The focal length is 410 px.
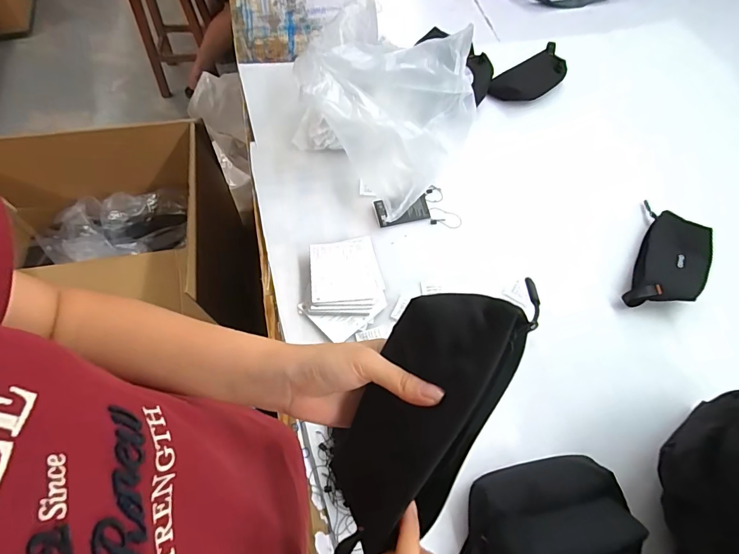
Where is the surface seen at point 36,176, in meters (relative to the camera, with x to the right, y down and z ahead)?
(-0.819, -0.247, 1.019)

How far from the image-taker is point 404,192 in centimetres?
64.6

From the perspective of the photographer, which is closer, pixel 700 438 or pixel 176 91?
pixel 700 438

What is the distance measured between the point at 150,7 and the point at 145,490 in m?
2.09

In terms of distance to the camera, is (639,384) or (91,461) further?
(639,384)

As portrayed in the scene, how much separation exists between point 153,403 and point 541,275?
602mm

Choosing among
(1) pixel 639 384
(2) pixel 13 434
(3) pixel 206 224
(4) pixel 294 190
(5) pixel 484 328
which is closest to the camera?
(2) pixel 13 434

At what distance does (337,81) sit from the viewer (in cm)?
60.6

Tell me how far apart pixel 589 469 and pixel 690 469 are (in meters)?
0.10

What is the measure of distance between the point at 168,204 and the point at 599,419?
116.4cm

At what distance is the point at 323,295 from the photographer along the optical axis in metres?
0.59

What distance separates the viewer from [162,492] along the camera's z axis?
0.761 ft

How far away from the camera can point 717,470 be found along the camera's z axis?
1.339 feet

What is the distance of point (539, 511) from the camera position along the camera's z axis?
1.494 feet

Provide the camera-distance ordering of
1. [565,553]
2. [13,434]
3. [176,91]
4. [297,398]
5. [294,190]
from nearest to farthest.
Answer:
[13,434] → [297,398] → [565,553] → [294,190] → [176,91]

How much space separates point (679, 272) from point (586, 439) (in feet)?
1.01

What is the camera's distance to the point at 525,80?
0.89m

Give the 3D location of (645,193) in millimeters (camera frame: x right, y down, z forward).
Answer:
(509, -155, 764)

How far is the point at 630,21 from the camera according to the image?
42.14 inches

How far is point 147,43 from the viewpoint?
1.73 metres

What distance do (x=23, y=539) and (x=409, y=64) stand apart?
2.075 ft

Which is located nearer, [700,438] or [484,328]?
[484,328]

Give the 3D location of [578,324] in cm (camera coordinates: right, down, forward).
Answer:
(32.7, 7.5, 65.0)
